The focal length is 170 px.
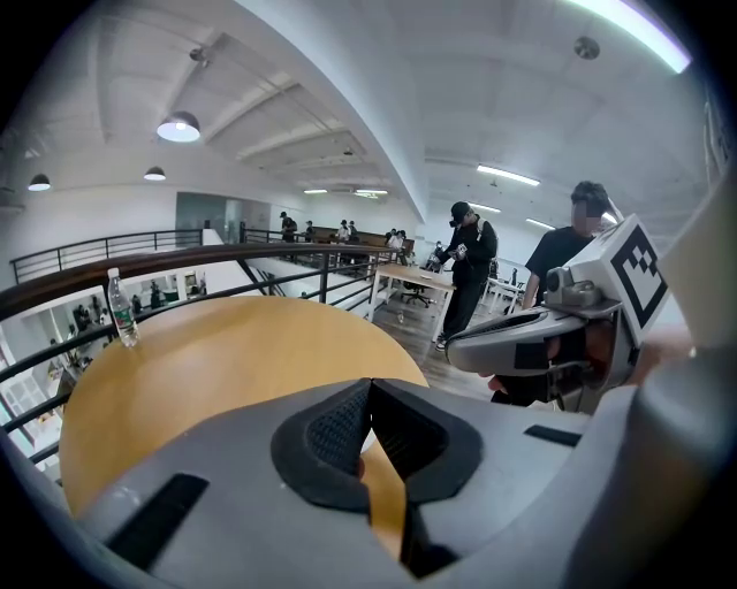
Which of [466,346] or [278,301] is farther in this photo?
[278,301]

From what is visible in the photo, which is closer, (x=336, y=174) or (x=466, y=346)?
(x=466, y=346)

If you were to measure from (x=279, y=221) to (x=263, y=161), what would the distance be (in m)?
2.41

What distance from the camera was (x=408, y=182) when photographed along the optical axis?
2.83 m

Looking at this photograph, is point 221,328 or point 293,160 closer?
point 221,328

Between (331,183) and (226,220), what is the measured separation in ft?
13.23

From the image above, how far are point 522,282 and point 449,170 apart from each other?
467.2 centimetres

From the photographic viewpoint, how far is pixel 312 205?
6579 millimetres

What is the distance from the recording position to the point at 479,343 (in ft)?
0.37

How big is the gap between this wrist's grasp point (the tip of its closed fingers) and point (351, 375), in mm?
346

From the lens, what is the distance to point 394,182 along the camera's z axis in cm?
262.9

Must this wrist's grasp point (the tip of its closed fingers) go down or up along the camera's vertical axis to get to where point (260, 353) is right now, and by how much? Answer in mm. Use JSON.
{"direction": "down", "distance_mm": 111}

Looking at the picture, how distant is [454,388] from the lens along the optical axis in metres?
1.39

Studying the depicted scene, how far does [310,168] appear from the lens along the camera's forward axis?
5108 mm

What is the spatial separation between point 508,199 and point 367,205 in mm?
5083

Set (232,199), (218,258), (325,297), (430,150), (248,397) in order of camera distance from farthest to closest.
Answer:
(232,199), (430,150), (325,297), (218,258), (248,397)

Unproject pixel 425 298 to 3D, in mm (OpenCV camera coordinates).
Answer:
(1184, 104, 3555)

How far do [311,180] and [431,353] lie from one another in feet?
24.33

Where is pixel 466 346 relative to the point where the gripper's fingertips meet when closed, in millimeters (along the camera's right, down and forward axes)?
(67, -12, 11)

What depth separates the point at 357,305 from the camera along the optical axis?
2415 mm

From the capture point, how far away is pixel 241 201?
4.67 metres

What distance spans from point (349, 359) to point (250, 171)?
23.433 ft

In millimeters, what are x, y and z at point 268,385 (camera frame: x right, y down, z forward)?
(-224, 207, 329)

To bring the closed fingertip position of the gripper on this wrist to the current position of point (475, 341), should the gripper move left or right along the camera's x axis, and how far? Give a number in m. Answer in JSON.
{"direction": "right", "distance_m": 0.072}

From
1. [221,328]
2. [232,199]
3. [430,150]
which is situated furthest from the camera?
[232,199]

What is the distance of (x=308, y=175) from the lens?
223.84 inches

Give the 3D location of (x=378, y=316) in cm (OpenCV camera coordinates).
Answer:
(13.2, 34.2, 251.7)
